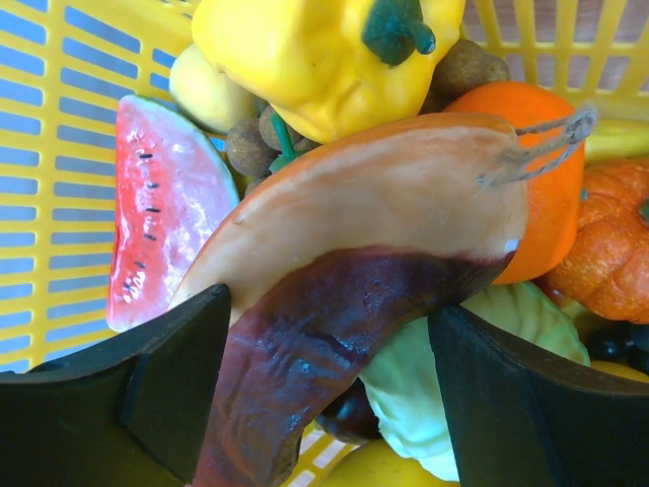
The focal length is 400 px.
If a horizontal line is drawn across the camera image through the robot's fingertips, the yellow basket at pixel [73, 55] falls above it.
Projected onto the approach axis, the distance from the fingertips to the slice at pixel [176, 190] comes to 10 cm.
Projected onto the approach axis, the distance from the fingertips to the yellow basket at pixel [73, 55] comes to 14 cm.
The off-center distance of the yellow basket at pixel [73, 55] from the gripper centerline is 15 cm to the left.
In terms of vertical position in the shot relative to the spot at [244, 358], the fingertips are further up.
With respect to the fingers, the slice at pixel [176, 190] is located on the left.
